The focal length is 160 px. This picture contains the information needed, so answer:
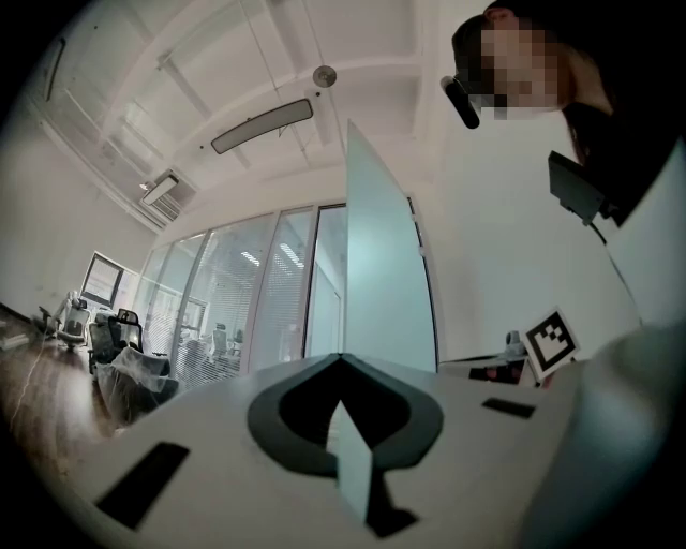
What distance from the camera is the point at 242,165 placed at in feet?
7.78

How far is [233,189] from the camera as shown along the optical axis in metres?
2.25

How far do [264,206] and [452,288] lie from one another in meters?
2.12

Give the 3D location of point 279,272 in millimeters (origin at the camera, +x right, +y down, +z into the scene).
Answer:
(-551, 0, 1359)

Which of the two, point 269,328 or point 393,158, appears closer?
point 269,328

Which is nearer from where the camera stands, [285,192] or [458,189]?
[458,189]

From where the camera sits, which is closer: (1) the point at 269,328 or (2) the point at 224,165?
(1) the point at 269,328

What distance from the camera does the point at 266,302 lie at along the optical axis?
126.8 cm

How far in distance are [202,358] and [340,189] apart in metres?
2.26

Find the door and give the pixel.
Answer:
[387,280]

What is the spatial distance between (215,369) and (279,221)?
1.59 metres

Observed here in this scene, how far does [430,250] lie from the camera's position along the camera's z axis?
3.790ft

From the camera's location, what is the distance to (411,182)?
1.49 m

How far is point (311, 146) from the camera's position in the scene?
2183 mm

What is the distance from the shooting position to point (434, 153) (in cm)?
133.5

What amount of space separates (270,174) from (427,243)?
7.781 ft

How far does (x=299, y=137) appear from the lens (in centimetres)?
173.9

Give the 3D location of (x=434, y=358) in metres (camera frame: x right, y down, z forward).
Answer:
(0.589, 0.549, 0.876)
